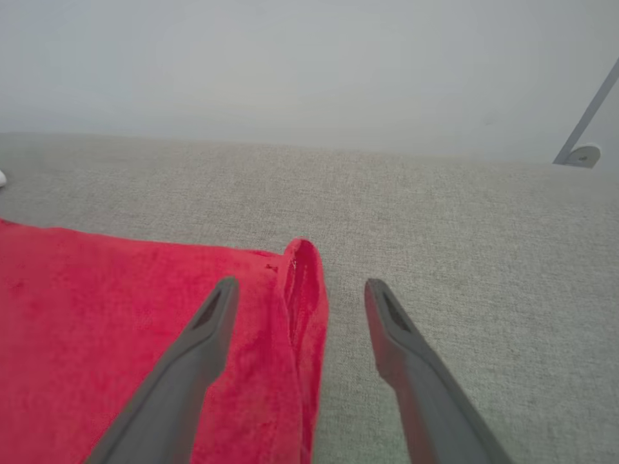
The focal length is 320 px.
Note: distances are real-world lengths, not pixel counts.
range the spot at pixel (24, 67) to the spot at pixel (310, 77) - 0.402 meters.
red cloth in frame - Yes.
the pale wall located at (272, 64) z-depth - 0.378 meters.
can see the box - No.
